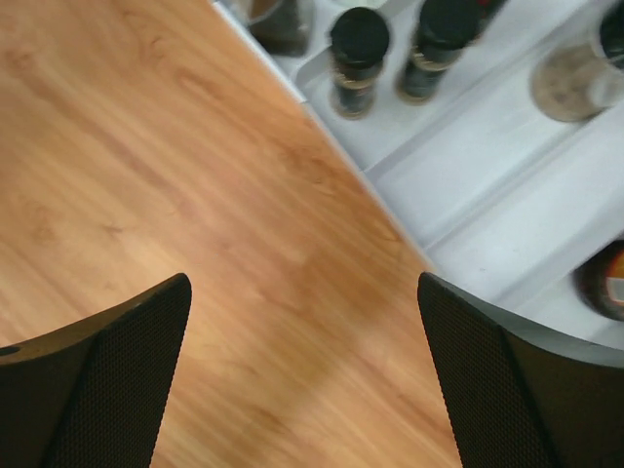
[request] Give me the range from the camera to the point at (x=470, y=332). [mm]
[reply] About 102mm
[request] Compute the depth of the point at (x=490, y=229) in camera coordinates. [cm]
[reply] About 33.0cm
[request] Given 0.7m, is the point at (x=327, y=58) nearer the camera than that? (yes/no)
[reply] Yes
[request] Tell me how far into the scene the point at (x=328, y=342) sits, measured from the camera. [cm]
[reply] About 34.0cm
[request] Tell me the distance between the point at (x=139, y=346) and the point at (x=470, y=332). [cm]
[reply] About 9.1cm
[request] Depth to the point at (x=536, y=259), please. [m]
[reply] About 0.327m
